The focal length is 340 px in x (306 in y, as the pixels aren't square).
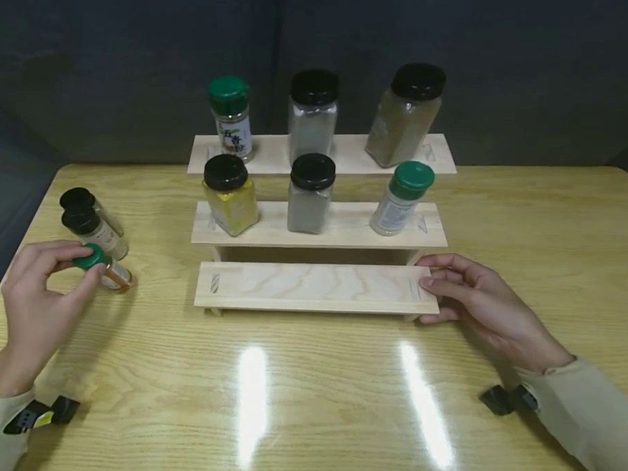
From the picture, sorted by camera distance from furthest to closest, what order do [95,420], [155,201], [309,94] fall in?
1. [155,201]
2. [95,420]
3. [309,94]

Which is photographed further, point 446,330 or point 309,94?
point 446,330

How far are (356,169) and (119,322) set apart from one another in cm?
38.5

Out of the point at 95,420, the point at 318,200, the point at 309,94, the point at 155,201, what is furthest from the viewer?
the point at 155,201

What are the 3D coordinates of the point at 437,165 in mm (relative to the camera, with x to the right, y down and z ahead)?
(131, -85, 393)

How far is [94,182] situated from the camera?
22.07 inches

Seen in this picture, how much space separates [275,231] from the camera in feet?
1.308

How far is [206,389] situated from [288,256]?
0.739 ft

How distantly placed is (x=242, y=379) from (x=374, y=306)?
18.9 centimetres

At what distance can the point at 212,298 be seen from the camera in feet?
1.340

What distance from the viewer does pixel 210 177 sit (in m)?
0.314

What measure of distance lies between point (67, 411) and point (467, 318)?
474 millimetres

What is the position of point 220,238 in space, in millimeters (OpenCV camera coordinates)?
(-111, 4, 388)

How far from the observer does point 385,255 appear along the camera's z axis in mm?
509

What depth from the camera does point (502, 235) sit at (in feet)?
1.827

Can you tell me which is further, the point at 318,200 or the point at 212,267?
the point at 212,267

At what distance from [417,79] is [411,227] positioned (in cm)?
17.7

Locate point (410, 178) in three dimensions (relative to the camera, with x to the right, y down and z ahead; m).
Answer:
(0.087, -0.058, 0.330)

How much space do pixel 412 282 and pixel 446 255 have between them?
0.058 meters

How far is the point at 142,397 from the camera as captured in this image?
391mm

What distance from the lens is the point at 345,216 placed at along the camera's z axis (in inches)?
16.42

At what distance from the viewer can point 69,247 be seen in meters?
0.337
